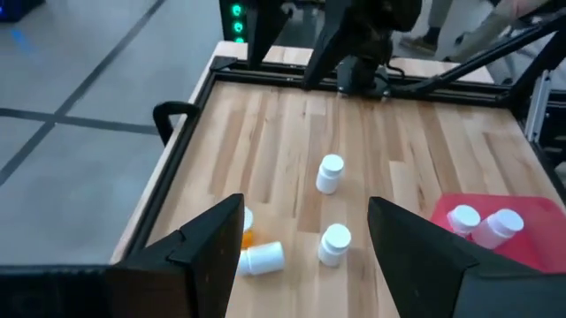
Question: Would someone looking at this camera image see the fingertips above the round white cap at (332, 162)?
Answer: No.

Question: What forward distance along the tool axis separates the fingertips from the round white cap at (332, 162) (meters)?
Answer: Approximately 0.355 m.

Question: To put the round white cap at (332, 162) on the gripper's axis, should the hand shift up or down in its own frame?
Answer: Go down.

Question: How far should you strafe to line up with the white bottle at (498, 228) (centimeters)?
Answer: That's 30.8 cm right.

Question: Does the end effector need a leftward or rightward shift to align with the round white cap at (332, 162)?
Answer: For the round white cap at (332, 162), it's right.

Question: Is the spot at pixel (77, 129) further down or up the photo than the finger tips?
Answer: In the photo, the spot at pixel (77, 129) appears further up.

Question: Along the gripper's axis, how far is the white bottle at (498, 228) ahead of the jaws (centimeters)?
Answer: Roughly 26.9 cm.

